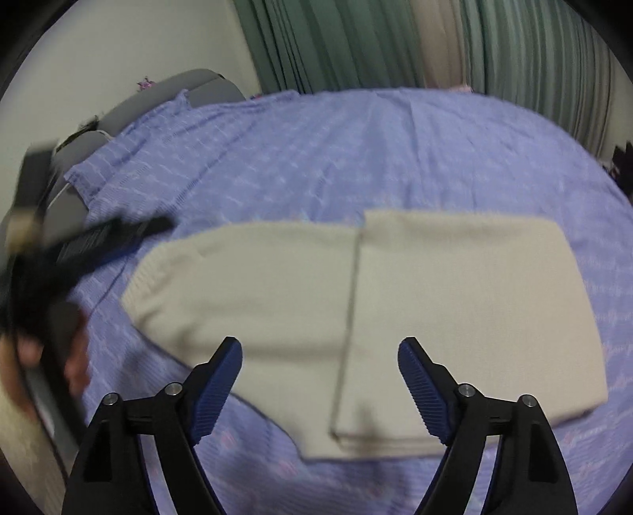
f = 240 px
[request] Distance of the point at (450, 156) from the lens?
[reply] 38.0 centimetres.
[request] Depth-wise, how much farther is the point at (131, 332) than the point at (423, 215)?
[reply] 5.0 centimetres.
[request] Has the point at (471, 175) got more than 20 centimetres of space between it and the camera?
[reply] Yes.
